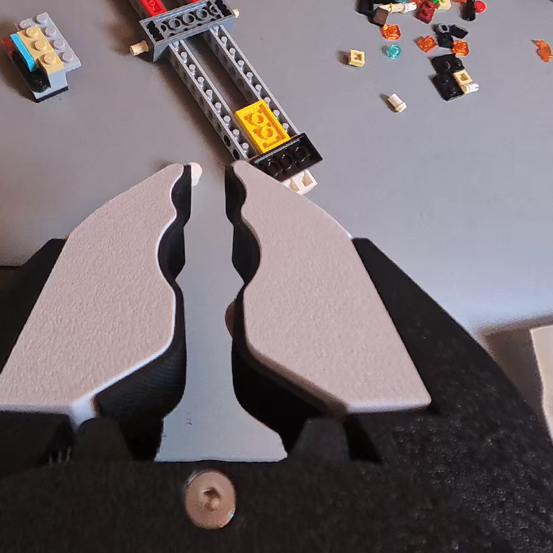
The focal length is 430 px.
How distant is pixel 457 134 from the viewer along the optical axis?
0.817ft

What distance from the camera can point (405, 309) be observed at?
0.09 m

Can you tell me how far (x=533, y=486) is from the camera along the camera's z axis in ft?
0.22

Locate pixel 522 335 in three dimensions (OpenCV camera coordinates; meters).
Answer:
(0.112, 0.022, 0.234)

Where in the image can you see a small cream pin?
[194,171]

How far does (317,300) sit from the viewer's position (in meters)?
0.09

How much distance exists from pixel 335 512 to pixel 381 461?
0.47 inches

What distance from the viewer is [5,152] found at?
0.17m

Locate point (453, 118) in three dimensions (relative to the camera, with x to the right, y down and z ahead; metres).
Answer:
(0.098, -0.093, 0.251)

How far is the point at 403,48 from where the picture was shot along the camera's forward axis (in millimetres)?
251

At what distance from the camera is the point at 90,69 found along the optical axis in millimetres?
186

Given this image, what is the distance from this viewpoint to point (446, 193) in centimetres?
23.8
